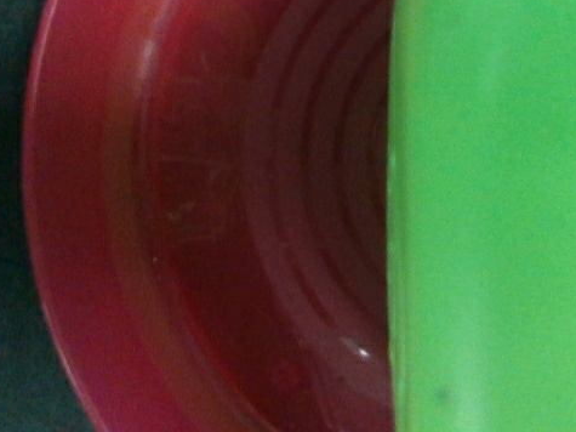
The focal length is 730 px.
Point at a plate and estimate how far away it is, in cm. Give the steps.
Location: (204, 143)
Edges: (29, 87), (385, 157)
Size in pixels = sqrt((385 - 29)^2 + (157 - 87)^2) = 363 px
Actual size ≈ 6.8 cm
Distance = focal length * actual size / size in pixels = 730 * 6.8 / 363 = 13.7 cm
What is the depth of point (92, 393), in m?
0.136
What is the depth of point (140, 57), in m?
0.148
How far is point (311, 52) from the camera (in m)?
0.151
